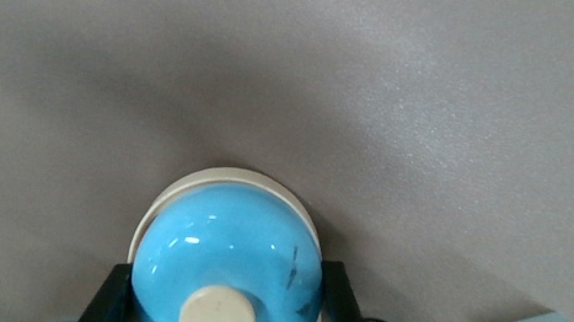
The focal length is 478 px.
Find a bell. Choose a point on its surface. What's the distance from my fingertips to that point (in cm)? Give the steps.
Where the fingertips would meet: at (228, 283), depth ~ 16.4 cm
Bell: at (226, 290), depth ~ 12.1 cm
Forward = object depth - fingertip depth = 12.1 - 16.4 = -4.3 cm
Right of the fingertips ~ 0.2 cm
Down from the fingertips ~ -1.4 cm
Distance = sqrt(forward**2 + right**2 + down**2) = sqrt((-4.3)**2 + 0.2**2 + (-1.4)**2) = 4.5 cm
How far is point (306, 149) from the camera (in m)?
0.16
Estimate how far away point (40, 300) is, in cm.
17.4
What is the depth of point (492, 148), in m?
0.16
